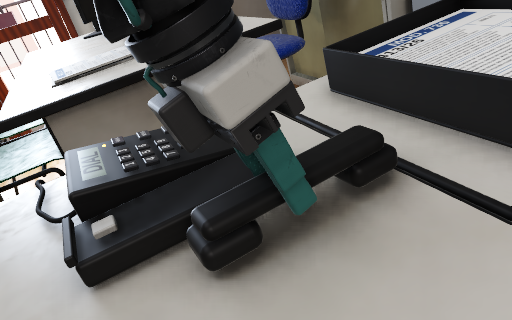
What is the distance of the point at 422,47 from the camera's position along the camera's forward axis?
1.617 ft

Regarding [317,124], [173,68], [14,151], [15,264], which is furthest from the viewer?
[14,151]

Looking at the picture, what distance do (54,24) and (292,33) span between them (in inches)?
62.80

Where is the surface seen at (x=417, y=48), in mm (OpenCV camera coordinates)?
(195, -135, 494)

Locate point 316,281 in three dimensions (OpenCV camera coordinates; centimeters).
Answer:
(4.0, 8.1, 27.3)

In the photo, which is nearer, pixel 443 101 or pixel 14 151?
pixel 443 101

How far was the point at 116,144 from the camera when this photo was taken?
1.520ft

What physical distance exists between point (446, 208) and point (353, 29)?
6.341 feet

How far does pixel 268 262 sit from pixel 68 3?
300.7 cm

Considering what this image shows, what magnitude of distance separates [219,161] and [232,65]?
0.658 feet

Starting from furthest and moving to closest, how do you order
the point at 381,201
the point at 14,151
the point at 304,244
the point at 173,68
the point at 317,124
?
the point at 14,151, the point at 317,124, the point at 381,201, the point at 304,244, the point at 173,68

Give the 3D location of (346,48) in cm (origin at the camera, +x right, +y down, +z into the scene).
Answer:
(12.2, -15.0, 55.2)

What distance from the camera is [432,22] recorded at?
1.884 ft

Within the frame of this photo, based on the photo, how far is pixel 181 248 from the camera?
343mm

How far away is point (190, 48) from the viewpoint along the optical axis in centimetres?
22.6

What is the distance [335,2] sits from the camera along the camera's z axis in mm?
2109

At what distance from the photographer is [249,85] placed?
0.722 feet

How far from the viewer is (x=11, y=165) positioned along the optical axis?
1.53 meters

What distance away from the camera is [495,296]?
22.9 centimetres

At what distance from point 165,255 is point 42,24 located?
9.526 feet

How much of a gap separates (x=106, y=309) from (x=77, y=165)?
177 millimetres

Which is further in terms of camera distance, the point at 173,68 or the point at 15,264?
the point at 15,264

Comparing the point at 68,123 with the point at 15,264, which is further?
the point at 68,123
